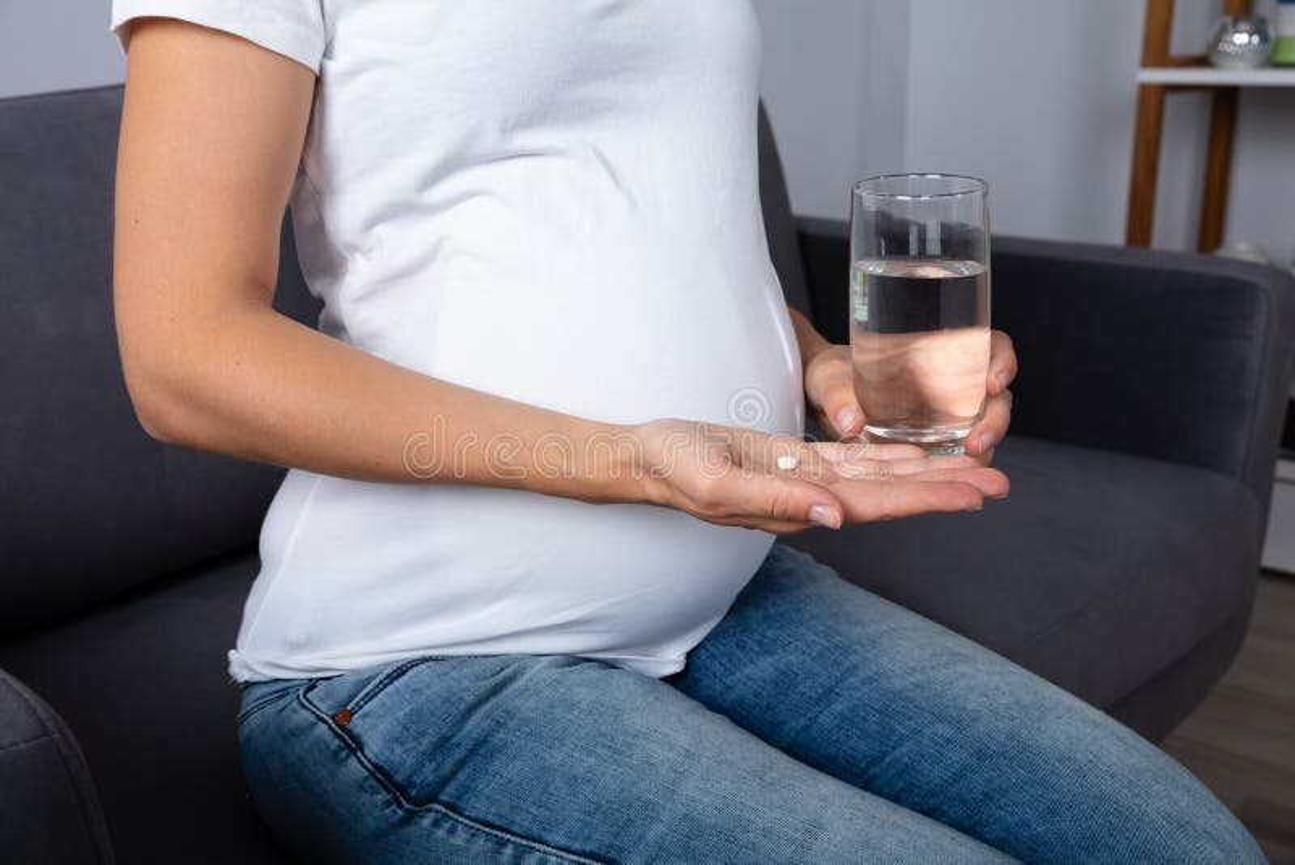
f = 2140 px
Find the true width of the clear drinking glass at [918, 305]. Approximately 7.1 centimetres
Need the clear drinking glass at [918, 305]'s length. Approximately 14.0 centimetres
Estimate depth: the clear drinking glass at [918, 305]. Approximately 110.0 centimetres
